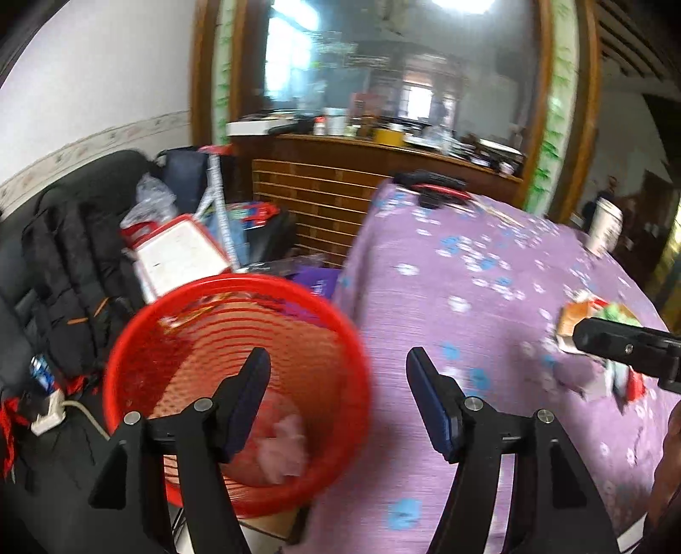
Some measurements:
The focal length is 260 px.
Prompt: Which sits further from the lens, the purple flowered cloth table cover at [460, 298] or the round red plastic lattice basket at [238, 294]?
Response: The purple flowered cloth table cover

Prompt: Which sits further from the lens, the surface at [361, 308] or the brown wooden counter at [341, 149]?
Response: The brown wooden counter at [341, 149]

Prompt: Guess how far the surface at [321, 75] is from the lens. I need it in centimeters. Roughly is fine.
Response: 86 cm

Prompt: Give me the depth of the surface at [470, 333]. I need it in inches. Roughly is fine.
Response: 10 in

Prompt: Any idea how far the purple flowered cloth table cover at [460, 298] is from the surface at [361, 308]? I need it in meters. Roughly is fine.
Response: 0.13 m

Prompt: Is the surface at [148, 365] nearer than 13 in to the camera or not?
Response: Yes

